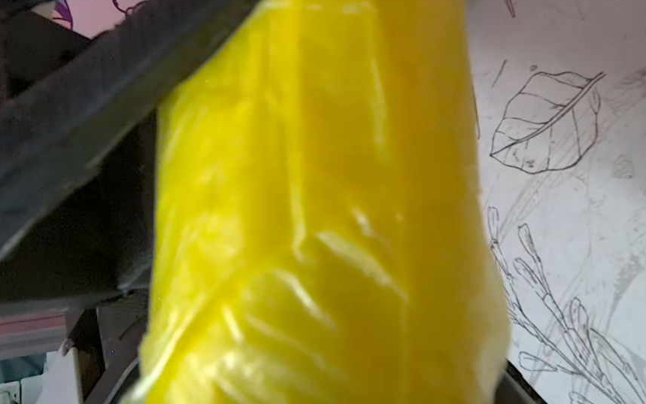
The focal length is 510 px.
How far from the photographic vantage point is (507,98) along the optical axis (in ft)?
0.732

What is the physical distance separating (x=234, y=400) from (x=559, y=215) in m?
0.176

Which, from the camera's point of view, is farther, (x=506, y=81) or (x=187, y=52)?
(x=506, y=81)

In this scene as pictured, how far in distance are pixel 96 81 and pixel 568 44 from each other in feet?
0.619

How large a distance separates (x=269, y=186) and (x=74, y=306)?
80mm

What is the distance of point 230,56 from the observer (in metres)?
0.074

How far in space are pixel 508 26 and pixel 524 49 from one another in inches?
0.55

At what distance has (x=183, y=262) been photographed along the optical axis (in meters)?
0.075

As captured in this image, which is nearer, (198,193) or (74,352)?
(198,193)

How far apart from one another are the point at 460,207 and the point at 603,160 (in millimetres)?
149

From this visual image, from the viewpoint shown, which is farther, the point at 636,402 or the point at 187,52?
the point at 636,402

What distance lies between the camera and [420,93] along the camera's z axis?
69mm

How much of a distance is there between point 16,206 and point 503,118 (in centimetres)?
19.9

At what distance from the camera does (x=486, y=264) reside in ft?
0.246

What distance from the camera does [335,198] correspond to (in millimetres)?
67

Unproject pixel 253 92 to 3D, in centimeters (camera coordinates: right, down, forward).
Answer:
(-1.0, -1.5, 7.2)

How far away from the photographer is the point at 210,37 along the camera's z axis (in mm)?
73

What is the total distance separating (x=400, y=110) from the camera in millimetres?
68

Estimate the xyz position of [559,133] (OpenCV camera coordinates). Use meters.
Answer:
(0.098, -0.027, 0.204)

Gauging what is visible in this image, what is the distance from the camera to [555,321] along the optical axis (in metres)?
0.213

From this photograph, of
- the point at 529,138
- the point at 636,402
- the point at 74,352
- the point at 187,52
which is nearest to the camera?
the point at 187,52

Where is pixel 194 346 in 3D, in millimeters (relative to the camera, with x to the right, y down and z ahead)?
(-17, 17, 72)

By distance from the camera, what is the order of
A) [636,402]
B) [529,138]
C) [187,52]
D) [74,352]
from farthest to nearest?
[74,352], [529,138], [636,402], [187,52]
